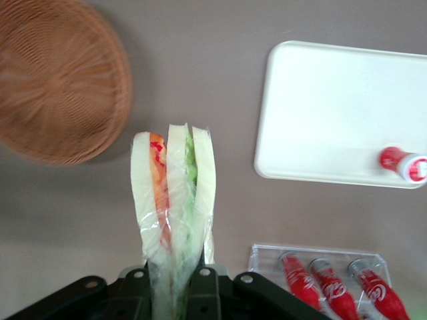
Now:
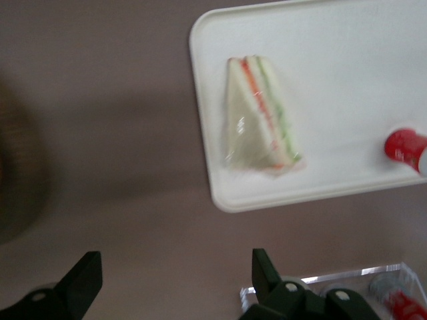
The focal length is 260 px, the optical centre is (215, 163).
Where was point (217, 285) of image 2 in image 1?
[237, 236]
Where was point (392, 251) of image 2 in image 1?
[371, 241]
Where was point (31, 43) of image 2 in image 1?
[173, 35]
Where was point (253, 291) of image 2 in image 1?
[262, 249]
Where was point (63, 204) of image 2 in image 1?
hidden
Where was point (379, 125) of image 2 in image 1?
[378, 140]
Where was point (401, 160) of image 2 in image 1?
[388, 166]
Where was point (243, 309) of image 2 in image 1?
[251, 262]
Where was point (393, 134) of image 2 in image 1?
[386, 148]
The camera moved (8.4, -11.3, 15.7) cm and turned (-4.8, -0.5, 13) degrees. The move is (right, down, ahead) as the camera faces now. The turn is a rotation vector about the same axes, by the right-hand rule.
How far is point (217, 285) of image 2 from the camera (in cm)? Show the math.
Same point in image 1: (237, 236)
Lens distortion: small
With the camera's turn undone = (237, 236) rotated by (4.8, 0.5, -13) degrees = (252, 206)
Parallax in y = 206 − 285 = -79 px
Pixels from centre = 206 − 163 = 43 px
Depth = (focal length × move down − pixels from centre × move ahead) ÷ parallax = (260 × (-11.3) − 43 × 15.7) ÷ (-79) = (-2938 − 675.1) ÷ (-79) = -3613.1 ÷ (-79) = 45.7 cm
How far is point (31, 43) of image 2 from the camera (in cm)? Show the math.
Same point in image 1: (173, 35)
Lens distortion: small
With the camera's turn undone = (173, 35) rotated by (4.8, 0.5, -13) degrees = (142, 20)
Parallax in x = 142 − 31 = 111 px
Pixels from centre = 142 − 215 = -73 px
Depth = (focal length × move right − pixels from centre × move ahead) ÷ parallax = (260 × 8.4 − (-73) × 15.7) ÷ 111 = (2184 − (-1146.1)) ÷ 111 = 3330.1 ÷ 111 = 30.0 cm
